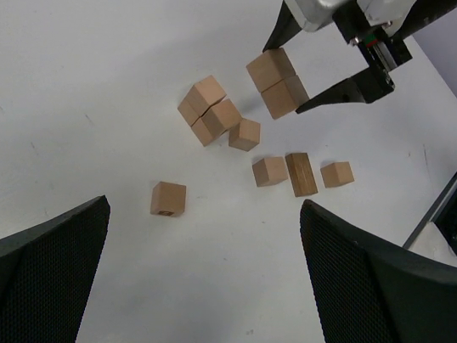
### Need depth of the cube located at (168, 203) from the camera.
34.8 cm, roughly.

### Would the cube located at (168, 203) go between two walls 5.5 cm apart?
yep

